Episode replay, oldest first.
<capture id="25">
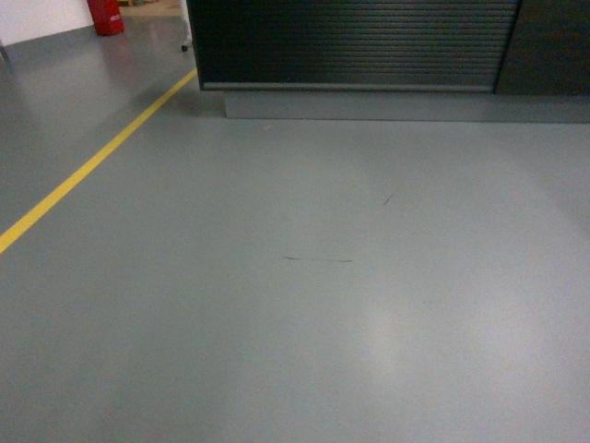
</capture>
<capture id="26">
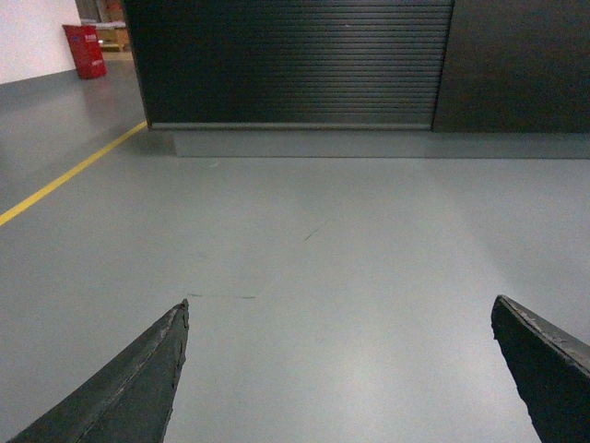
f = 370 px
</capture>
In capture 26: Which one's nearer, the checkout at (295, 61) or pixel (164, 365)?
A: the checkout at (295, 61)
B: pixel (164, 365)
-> B
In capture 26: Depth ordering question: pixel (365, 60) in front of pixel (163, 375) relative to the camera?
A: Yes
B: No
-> B
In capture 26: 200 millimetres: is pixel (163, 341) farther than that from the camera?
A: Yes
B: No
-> B
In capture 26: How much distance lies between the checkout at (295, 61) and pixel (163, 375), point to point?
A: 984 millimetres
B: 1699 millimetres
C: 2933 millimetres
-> B
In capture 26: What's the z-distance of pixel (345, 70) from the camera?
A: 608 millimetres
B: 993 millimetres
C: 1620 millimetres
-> C
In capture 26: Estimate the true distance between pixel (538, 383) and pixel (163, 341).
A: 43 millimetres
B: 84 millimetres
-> B
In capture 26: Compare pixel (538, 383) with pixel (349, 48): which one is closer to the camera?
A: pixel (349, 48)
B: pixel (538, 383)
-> B
